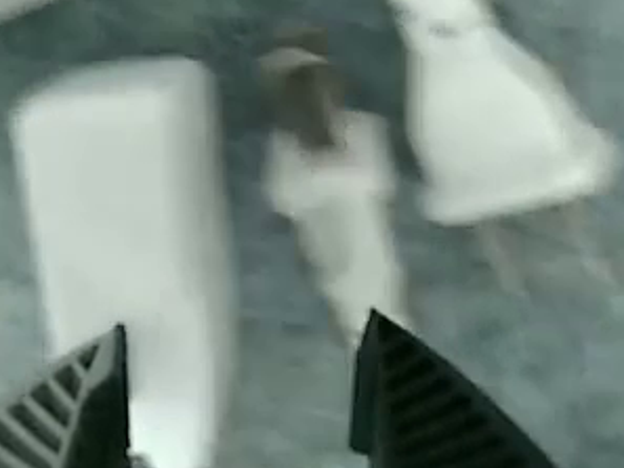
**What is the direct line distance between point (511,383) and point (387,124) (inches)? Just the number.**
1.7

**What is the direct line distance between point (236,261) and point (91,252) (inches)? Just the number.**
0.9

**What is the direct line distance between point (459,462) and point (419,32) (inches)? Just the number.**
2.0

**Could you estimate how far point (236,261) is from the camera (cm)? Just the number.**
13.7

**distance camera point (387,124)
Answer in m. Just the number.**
0.132

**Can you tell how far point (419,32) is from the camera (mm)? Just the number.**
118

